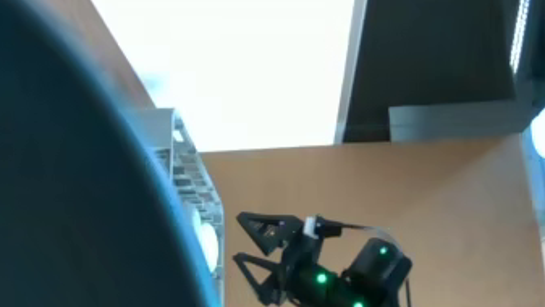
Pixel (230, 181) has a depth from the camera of 1.3 m.
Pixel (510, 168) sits 1.3 m from the camera.
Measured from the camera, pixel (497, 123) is 1.3 m away.
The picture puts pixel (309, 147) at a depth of 1.3 m.
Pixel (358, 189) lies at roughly 1.3 m from the camera.
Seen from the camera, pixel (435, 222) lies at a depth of 1.2 m.
